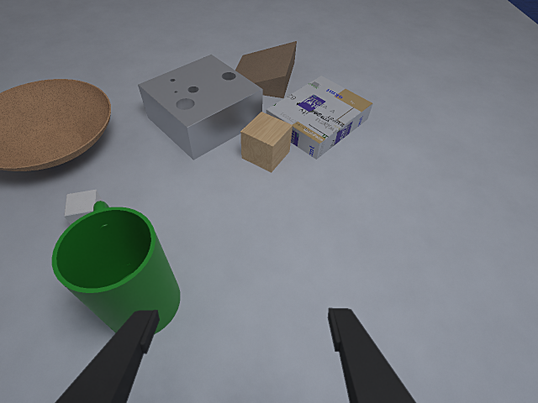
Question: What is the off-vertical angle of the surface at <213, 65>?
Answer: Around 90°.

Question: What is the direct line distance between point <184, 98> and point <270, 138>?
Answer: Around 12.5 centimetres.

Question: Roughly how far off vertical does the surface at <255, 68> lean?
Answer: Around 67°.

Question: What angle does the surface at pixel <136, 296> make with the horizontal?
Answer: Around 90°.

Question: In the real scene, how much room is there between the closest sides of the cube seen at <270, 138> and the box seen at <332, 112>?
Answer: Around 1.4 centimetres.

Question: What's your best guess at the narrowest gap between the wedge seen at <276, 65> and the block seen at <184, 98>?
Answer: Around 0.9 centimetres.

